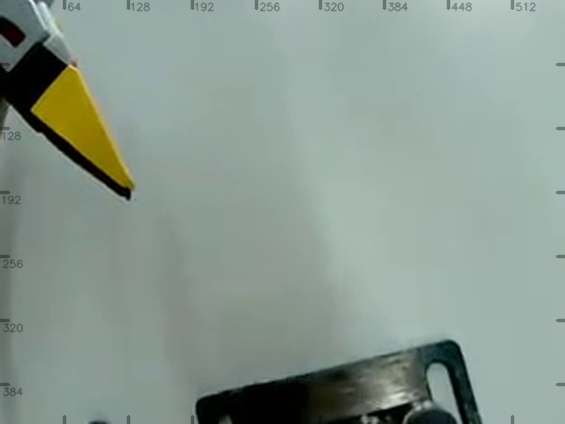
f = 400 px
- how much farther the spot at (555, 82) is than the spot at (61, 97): 4.3 in.
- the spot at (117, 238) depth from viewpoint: 9.3 in.
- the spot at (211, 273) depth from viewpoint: 8.5 in.
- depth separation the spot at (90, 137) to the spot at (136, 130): 5.0 in.
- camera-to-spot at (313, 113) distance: 10.0 in.
